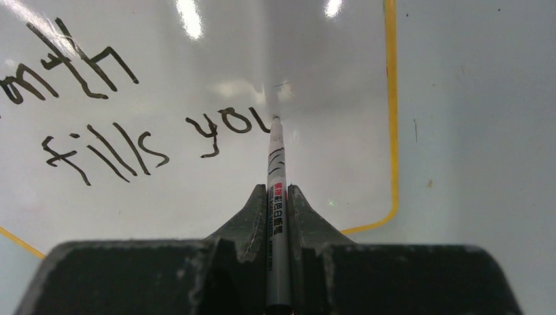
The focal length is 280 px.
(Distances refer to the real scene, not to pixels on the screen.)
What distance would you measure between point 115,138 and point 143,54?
6.7 cm

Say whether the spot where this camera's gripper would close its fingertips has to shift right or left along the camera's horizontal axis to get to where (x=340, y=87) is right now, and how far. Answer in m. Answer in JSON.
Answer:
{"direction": "right", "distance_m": 0.039}

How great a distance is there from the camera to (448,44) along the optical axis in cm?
22.1

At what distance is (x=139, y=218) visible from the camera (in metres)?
0.245

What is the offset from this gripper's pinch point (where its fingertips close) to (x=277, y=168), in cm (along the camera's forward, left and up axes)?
(-0.1, 0.1, 1.2)

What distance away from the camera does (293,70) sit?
171 millimetres

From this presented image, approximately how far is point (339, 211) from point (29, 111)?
0.785 ft

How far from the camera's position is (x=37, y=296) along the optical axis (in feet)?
0.104

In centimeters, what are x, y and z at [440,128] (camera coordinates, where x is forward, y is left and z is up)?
(26.6, -15.3, 2.8)

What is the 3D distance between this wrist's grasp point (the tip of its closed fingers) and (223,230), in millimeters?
65

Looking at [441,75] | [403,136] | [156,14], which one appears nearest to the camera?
[156,14]

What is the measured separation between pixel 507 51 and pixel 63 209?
38.7cm

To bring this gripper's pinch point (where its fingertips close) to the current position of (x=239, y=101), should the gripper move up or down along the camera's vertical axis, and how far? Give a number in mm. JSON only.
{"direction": "up", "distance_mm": 54}

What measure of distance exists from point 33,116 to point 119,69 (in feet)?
0.232

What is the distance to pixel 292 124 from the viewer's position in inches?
7.66

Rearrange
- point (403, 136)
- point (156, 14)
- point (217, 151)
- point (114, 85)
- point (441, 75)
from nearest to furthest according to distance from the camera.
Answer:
point (156, 14) → point (114, 85) → point (217, 151) → point (441, 75) → point (403, 136)

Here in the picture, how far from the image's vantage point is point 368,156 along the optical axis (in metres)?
0.216

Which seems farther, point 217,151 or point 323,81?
point 217,151

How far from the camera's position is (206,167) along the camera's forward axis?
8.42 inches

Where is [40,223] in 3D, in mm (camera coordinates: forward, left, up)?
(242, 208, -56)

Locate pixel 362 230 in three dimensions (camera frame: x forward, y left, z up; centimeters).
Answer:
(29.5, -8.6, -7.5)

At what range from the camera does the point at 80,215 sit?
0.782 ft

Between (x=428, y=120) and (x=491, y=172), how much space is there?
94 millimetres

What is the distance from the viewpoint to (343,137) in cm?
20.4

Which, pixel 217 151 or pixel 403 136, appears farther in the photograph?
pixel 403 136

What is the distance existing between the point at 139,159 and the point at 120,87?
57mm

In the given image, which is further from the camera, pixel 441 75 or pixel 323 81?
pixel 441 75
